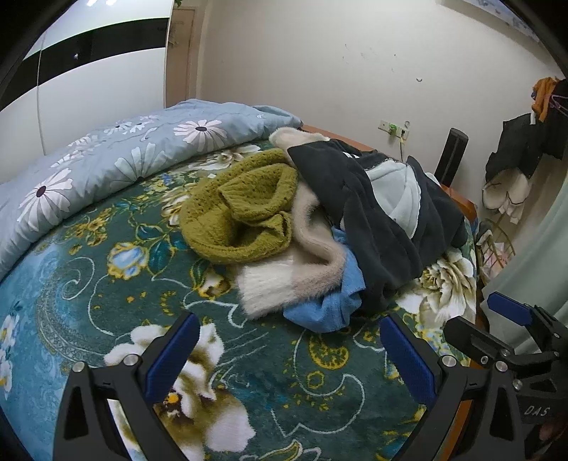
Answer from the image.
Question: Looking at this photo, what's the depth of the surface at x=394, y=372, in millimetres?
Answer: 189 mm.

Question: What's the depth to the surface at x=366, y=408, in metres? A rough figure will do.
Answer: 0.16 m.

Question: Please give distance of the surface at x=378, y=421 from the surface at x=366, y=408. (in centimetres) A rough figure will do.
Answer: 2 cm.

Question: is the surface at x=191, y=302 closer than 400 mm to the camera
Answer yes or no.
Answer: Yes.

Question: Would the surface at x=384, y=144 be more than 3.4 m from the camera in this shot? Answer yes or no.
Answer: No.

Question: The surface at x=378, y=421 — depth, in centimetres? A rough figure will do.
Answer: 15 cm.

